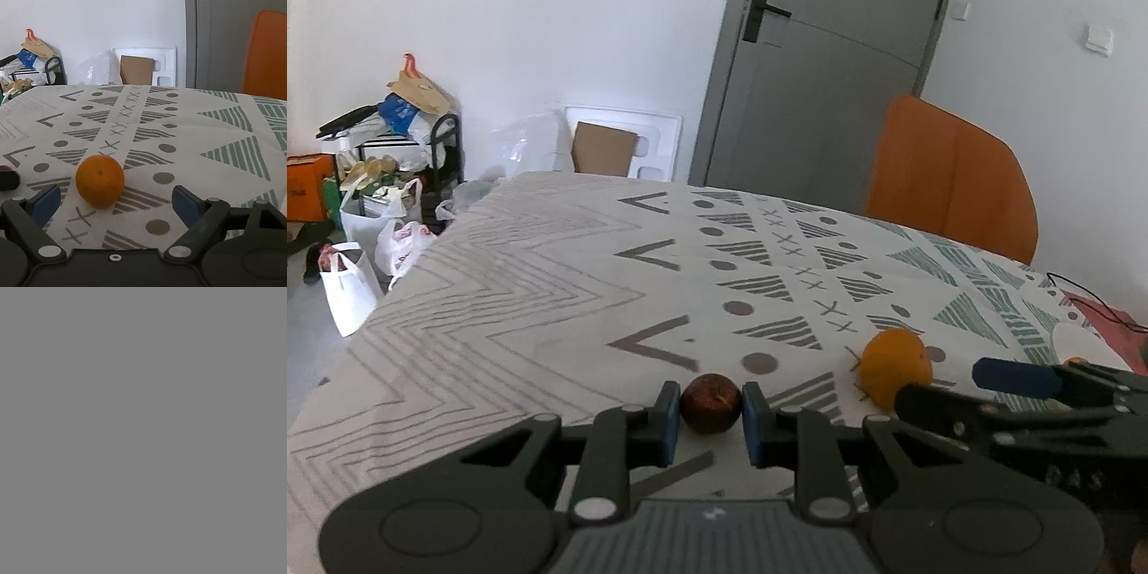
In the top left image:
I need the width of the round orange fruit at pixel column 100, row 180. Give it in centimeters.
4.2 centimeters
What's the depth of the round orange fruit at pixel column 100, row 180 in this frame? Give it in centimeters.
17.2 centimeters
